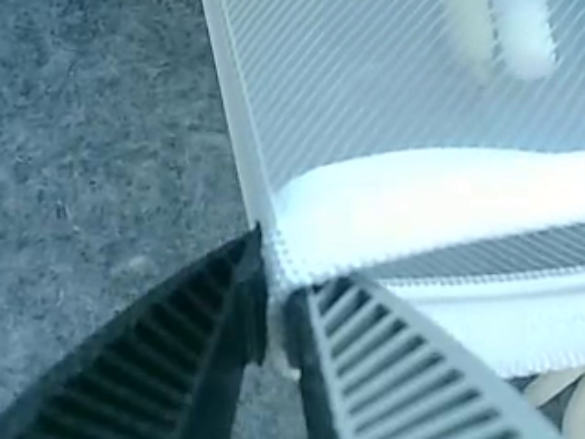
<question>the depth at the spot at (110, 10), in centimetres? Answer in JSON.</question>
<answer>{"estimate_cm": 24.9}</answer>
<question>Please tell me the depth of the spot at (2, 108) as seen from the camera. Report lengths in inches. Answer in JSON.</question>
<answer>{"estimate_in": 9.8}</answer>
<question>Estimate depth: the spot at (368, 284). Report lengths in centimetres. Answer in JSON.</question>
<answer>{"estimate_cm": 11.9}</answer>
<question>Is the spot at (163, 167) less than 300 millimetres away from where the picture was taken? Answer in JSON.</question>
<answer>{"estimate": true}</answer>
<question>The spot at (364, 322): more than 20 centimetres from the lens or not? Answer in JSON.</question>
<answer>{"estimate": false}</answer>
